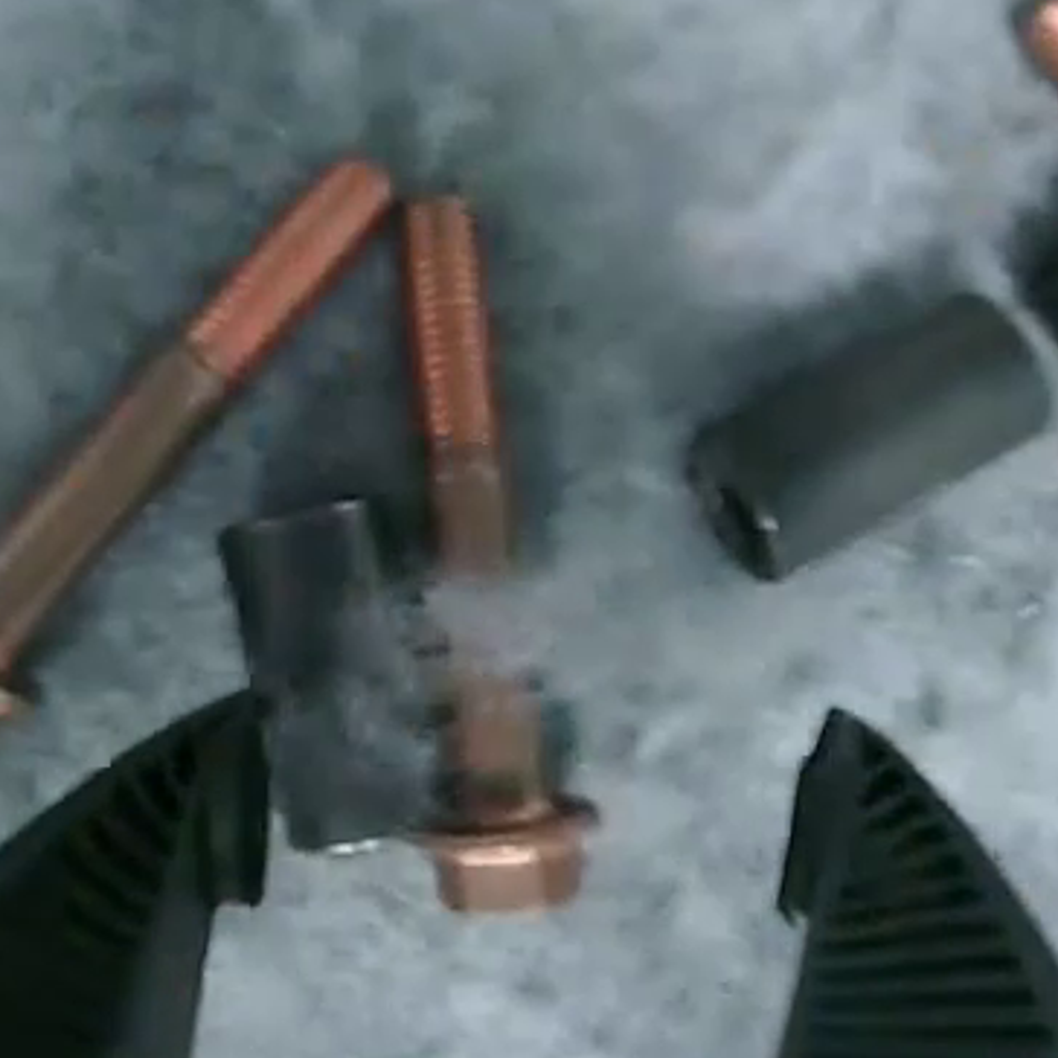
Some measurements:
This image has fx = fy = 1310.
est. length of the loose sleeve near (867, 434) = 3.9 centimetres
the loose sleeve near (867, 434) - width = 1.8 centimetres
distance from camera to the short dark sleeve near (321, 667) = 13.5 centimetres
